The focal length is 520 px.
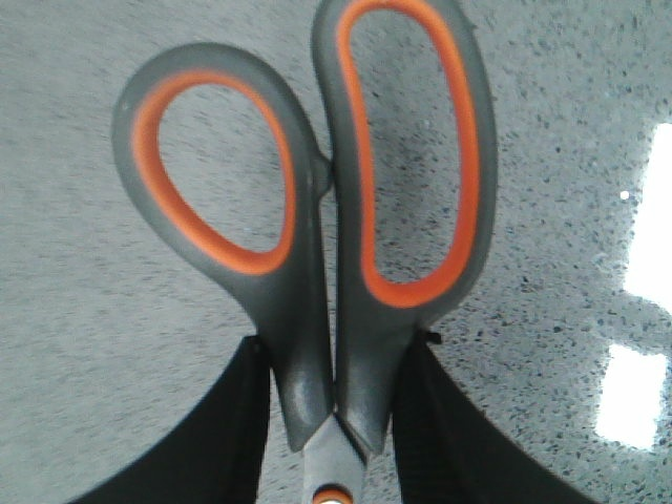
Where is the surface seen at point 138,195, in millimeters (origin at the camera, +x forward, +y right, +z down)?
(109, -42, -7)

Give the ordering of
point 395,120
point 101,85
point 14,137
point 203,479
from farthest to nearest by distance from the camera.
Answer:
1. point 14,137
2. point 101,85
3. point 395,120
4. point 203,479

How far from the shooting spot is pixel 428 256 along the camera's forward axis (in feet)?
0.831

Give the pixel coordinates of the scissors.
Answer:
(327, 242)

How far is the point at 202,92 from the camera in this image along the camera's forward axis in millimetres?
291

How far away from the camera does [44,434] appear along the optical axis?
350 mm

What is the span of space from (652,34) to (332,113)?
0.181 m

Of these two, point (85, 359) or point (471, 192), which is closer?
point (471, 192)

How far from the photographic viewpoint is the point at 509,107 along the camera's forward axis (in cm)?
23.7

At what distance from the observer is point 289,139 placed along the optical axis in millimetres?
106

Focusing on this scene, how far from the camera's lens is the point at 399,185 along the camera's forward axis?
257mm

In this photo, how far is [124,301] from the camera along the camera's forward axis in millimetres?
319

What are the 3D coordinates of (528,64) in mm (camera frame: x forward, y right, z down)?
(233, 86, -74)

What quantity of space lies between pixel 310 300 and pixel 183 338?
0.218 metres

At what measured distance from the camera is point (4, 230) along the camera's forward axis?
34.9cm

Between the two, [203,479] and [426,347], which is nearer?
[203,479]

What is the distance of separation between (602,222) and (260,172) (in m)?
0.168

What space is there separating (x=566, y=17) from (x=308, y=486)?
0.214 meters
